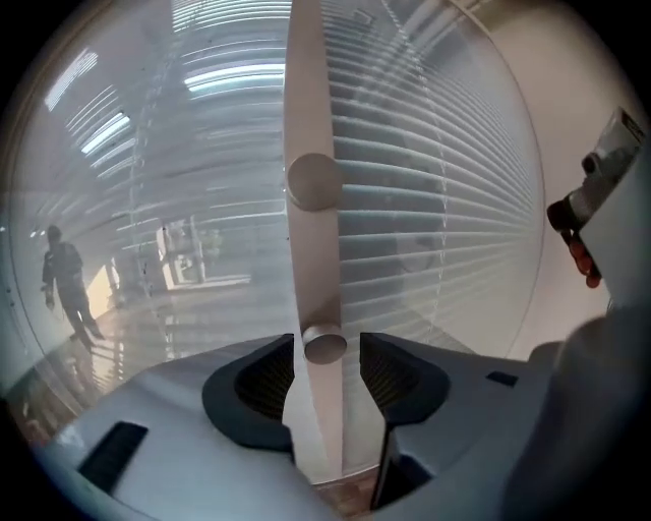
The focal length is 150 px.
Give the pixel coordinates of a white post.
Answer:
(306,93)

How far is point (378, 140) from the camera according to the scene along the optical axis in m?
0.110

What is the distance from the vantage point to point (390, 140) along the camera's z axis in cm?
11.0
